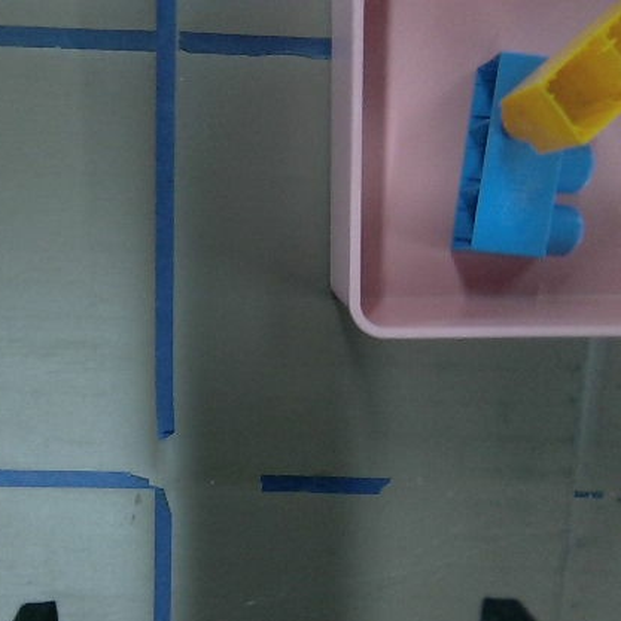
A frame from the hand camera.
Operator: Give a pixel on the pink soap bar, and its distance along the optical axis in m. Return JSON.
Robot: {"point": null, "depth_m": null}
